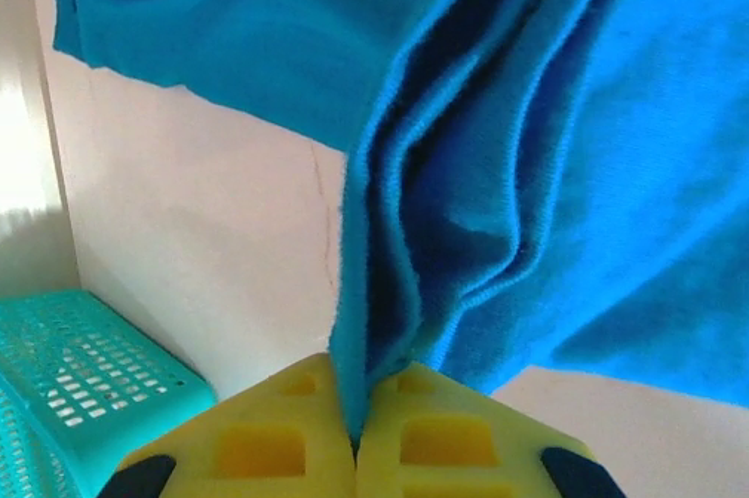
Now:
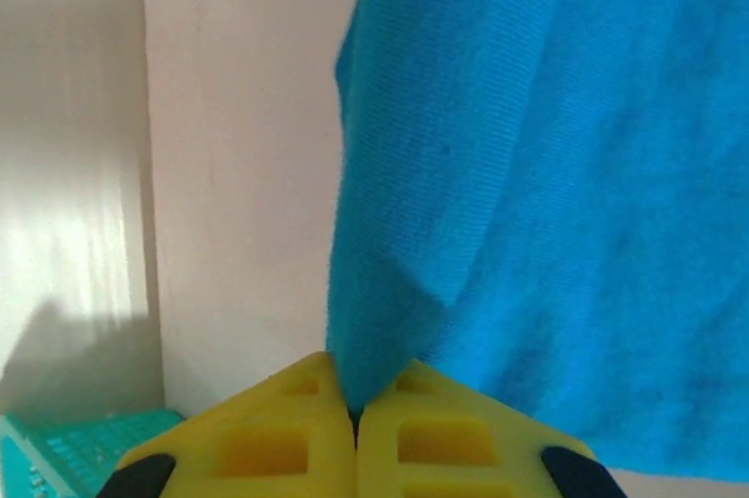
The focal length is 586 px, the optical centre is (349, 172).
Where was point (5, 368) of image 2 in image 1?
out of view
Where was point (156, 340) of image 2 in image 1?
[68, 230]
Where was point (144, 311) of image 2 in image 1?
[57, 206]
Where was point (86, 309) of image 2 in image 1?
[1, 203]
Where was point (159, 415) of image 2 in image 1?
[75, 295]
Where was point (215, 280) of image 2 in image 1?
[104, 176]
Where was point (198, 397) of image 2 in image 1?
[103, 278]
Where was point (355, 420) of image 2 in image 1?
on the gripper
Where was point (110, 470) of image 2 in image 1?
[15, 333]
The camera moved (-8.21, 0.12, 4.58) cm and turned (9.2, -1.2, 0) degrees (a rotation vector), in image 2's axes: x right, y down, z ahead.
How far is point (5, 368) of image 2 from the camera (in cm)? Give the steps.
Same point in image 1: out of view, so can't triangulate
Estimated depth ~ 37.8 cm
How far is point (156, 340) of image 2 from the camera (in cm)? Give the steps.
Same point in image 1: (68, 230)
Lens distortion: small
Corrected for the turn = (68, 230) rotated by (-9.2, 1.2, 0) degrees = (75, 326)
Disparity in x = 75 - 156 = -81 px
Pixels from centre = 75 - 349 = -274 px
Depth = (focal length * move right - pixels from centre * move ahead) / disparity = (586 * (-8.21) - (-274) * 4.58) / (-81) = (-4811.06 - (-1254.92)) / (-81) = -3556.14 / (-81) = 43.9 cm
